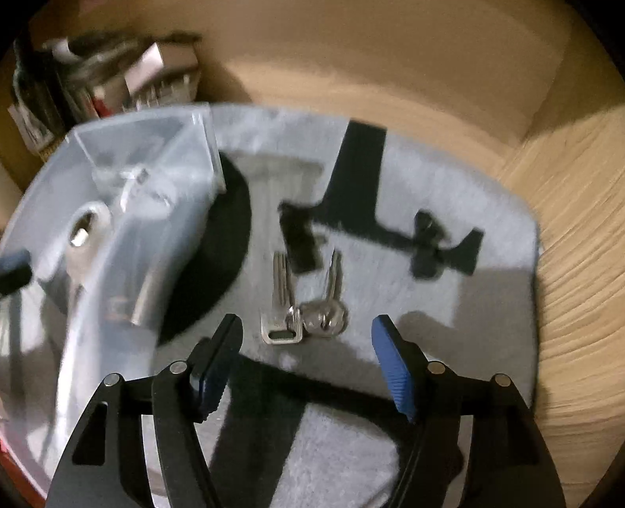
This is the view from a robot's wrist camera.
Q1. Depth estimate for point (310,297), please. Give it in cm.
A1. 15.0 centimeters

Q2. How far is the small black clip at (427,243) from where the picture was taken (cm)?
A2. 17.6 centimeters

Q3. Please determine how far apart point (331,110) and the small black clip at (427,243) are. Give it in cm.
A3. 21.4 centimeters

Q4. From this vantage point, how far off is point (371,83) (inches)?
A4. 9.1 inches

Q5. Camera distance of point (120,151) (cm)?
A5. 15.1 centimeters

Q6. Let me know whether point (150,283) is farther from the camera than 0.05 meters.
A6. Yes

